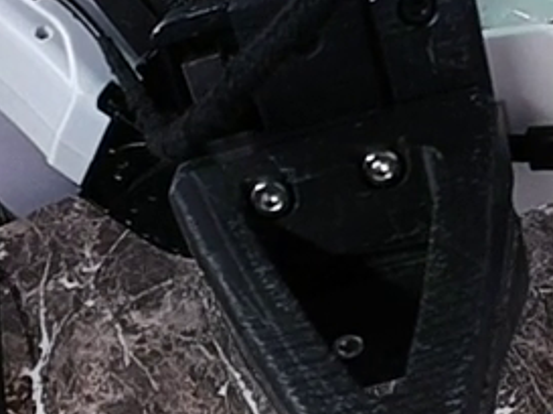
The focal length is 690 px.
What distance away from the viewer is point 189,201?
13.2cm

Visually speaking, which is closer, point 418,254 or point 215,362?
point 418,254

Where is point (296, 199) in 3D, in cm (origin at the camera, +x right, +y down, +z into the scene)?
(0.4, -0.1, 12.8)

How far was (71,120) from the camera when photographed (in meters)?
0.257

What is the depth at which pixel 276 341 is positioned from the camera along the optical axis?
104 mm

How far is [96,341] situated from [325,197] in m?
0.466

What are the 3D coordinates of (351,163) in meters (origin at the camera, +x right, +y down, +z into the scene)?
(0.014, -0.008, 0.127)

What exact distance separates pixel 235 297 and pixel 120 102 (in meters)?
0.151

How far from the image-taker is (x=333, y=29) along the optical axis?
0.131 metres

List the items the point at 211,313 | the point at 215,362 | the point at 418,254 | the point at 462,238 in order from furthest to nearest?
the point at 211,313 > the point at 215,362 > the point at 418,254 > the point at 462,238

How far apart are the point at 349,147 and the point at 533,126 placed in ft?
0.180

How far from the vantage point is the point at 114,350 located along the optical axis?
1.769 feet

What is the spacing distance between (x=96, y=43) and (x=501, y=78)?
15.9cm

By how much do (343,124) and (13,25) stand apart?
170 mm

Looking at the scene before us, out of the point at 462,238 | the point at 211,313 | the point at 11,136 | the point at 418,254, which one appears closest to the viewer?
the point at 462,238

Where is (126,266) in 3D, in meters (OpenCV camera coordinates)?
(-0.134, 0.053, 0.608)

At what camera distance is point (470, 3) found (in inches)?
4.92

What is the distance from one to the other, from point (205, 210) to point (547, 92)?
3.39 inches

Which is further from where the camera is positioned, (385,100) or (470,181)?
(385,100)

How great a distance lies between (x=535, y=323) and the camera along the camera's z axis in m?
0.459

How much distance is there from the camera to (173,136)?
147 millimetres

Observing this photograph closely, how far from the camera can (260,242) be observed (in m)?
0.120
